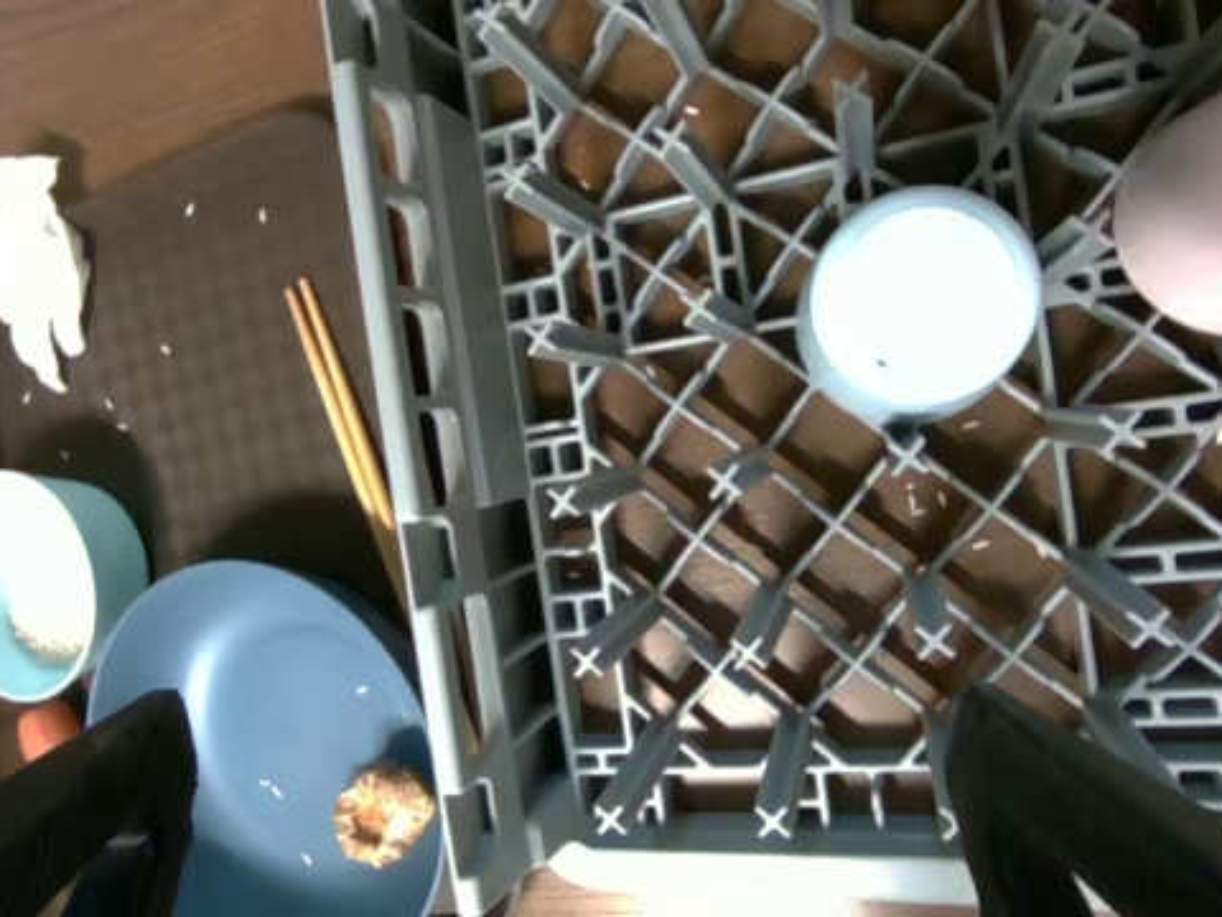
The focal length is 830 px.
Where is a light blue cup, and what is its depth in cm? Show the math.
Location: (922, 304)
Opposite edges: (833, 238), (1004, 374)
Span in pixels = √((1004 - 833)² + (374 - 238)²) = 218 px
True span ≈ 5.6 cm
Distance = focal length × true span / span in pixels = 830 × 5.6 / 218 = 21.3 cm
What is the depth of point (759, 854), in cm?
32.0
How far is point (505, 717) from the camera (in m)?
0.320
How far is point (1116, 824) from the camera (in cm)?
7.1
